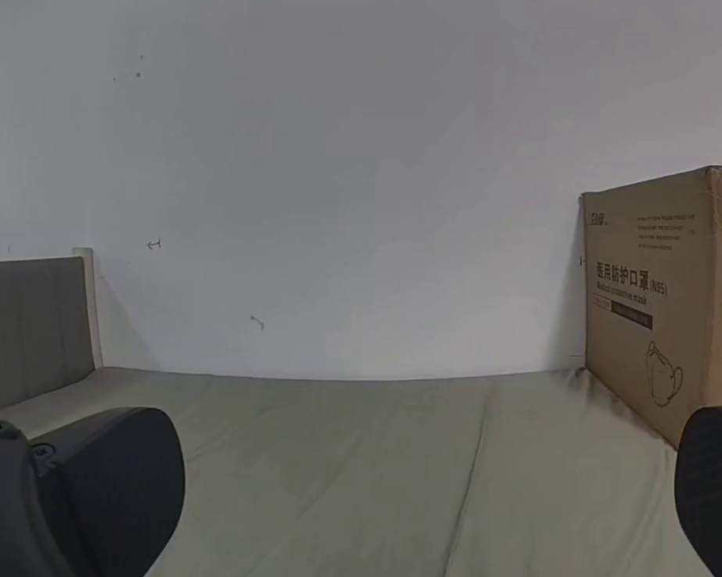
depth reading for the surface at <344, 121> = 1.16 m
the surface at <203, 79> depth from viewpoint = 1.20 m
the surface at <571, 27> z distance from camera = 1.03 m
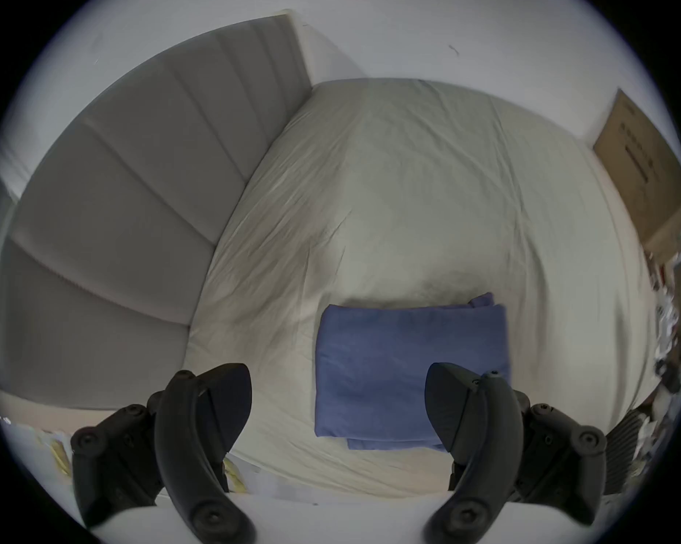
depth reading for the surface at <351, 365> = 0.22 m
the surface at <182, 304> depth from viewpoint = 0.28 m
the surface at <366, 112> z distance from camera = 0.45 m
